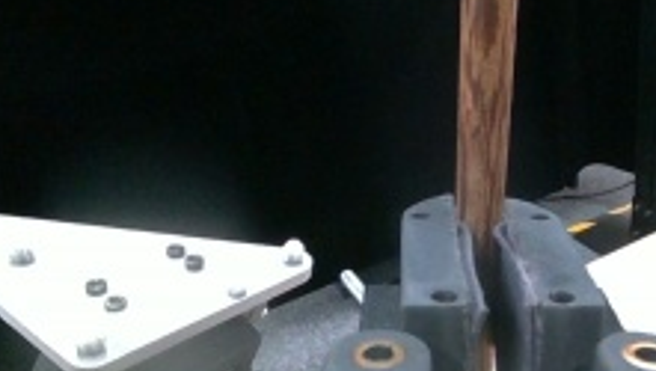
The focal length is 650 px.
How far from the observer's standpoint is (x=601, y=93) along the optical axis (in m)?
1.624

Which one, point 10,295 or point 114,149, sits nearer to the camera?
point 10,295

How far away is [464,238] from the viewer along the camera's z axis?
93 millimetres

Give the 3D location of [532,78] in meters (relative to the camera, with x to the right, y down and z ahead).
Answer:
(0.499, -0.261, 1.527)

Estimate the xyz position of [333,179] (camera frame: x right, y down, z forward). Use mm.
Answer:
(17, -12, 1381)

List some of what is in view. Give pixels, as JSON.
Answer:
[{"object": "brown wooden chopstick", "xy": [482, 81]}]

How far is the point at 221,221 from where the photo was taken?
1.315 m

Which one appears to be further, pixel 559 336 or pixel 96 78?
pixel 96 78

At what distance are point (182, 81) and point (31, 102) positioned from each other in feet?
0.770

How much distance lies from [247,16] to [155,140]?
10.79 inches

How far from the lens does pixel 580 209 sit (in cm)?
171.4

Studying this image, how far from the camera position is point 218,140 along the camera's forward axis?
124.4cm

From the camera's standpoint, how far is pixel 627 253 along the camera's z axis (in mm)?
570

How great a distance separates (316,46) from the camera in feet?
4.101

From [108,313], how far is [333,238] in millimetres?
1284

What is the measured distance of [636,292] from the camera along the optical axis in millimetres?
516

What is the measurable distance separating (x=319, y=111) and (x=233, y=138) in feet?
0.583

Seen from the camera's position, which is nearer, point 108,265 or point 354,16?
point 108,265
